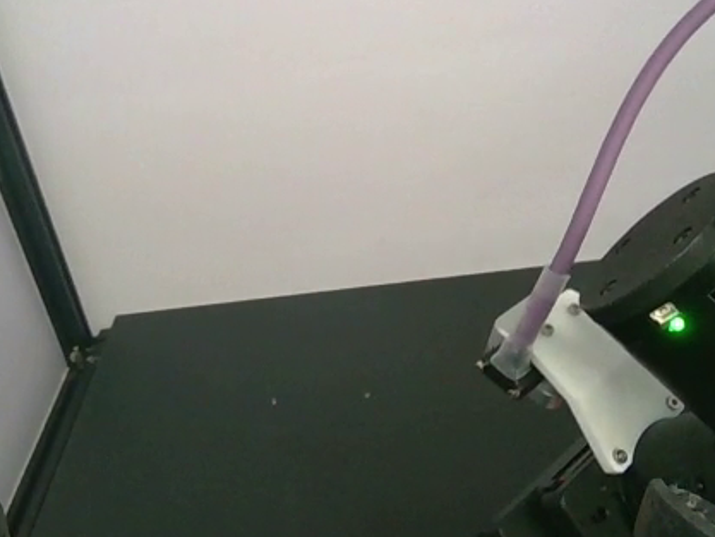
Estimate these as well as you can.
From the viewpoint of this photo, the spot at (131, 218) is 70.6 cm away.
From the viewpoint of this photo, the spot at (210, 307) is 75.7 cm away.
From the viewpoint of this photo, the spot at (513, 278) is 75.9 cm away.
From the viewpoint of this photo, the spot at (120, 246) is 72.0 cm away.
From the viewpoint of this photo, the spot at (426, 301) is 73.6 cm away.
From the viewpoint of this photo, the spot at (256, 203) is 70.9 cm away.
